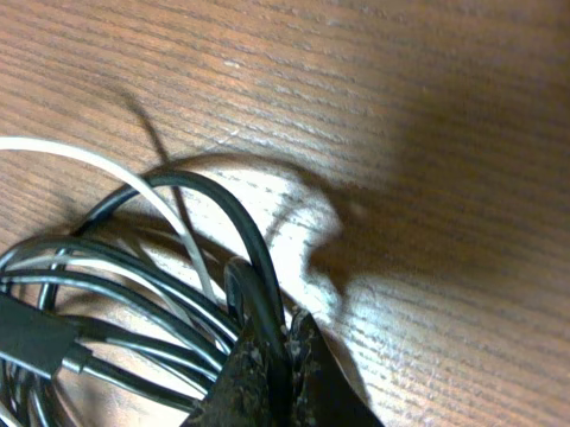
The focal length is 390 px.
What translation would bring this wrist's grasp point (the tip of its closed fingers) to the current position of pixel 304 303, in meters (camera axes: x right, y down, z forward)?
(0.010, -0.008, 0.021)

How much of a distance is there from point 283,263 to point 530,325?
6.7 cm

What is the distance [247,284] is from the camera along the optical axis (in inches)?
3.78

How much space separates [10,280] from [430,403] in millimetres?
138

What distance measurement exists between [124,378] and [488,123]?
118 mm

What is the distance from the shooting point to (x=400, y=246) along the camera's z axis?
0.11 meters

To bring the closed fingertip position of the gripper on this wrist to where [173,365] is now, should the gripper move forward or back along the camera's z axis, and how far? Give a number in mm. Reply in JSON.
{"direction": "forward", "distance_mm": 19}

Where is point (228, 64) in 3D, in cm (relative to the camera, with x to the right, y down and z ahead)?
(-1.6, -4.1, 10.5)

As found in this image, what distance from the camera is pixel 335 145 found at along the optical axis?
104 millimetres

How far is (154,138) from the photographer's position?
0.12m

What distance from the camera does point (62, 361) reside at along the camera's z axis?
103 mm

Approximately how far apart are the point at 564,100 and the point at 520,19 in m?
0.02

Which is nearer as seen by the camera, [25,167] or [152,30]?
[152,30]

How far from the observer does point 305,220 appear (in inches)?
4.34

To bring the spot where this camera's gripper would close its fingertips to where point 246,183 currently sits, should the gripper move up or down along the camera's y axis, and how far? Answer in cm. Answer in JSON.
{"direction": "up", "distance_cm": 4.3}

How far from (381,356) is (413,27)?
8.9 cm

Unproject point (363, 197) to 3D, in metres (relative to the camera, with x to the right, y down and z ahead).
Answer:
(0.021, -0.004, 0.105)

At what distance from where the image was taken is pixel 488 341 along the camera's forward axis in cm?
10.6

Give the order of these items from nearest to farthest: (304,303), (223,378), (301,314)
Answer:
(223,378)
(301,314)
(304,303)

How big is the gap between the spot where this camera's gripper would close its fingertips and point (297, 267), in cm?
2.8

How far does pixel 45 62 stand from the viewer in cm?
11.9

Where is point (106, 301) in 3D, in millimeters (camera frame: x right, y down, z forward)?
(-63, 31, 133)

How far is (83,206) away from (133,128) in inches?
1.34

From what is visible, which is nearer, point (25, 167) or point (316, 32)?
point (316, 32)

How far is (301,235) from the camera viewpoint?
4.39 inches

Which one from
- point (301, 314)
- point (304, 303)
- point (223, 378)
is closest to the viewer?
point (223, 378)
